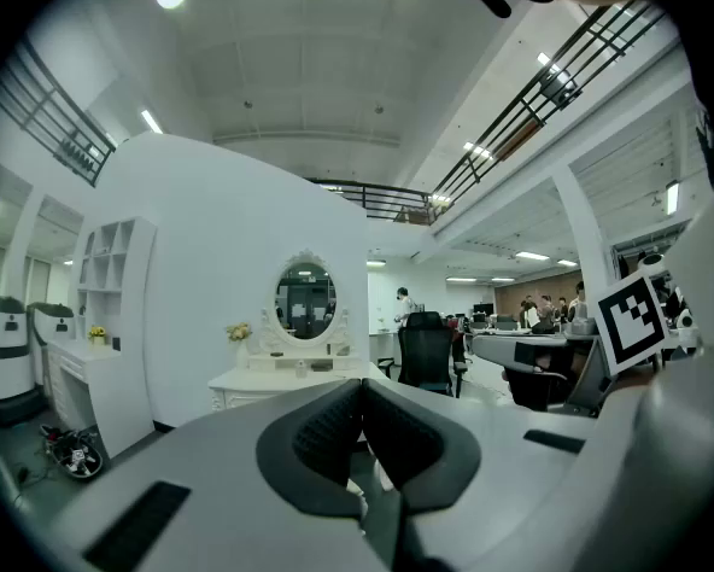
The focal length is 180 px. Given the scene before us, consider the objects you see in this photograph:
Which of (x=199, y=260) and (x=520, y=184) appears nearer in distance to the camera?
(x=199, y=260)

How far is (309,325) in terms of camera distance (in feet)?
4.430

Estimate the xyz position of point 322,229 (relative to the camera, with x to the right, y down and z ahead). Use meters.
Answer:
(-0.287, -0.469, 1.480)

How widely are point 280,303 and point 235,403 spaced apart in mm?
746

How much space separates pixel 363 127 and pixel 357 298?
5.044 metres

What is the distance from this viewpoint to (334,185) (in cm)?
348.1

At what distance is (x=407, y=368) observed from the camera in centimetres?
164.4

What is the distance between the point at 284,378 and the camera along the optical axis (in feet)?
3.150

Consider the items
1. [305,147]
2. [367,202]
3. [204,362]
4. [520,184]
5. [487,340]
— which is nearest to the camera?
[487,340]

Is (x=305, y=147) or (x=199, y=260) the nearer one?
(x=199, y=260)

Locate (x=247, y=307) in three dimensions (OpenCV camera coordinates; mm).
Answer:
(-812, 153, 1243)

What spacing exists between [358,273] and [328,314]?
16.24 inches

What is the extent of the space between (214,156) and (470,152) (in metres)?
3.843

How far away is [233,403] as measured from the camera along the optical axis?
0.762 meters

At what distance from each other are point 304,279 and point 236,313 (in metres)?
0.575

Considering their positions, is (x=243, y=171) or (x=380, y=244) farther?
(x=380, y=244)

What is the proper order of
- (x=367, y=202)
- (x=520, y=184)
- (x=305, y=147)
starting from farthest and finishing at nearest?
1. (x=305, y=147)
2. (x=367, y=202)
3. (x=520, y=184)

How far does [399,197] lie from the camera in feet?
11.960

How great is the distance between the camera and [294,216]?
4.759 feet

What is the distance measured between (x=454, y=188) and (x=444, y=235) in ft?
3.412

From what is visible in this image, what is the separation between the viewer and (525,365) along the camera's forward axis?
11.7cm

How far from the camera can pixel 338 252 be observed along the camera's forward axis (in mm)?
1476

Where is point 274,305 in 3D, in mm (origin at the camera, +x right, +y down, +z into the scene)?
(-608, 144, 1275)
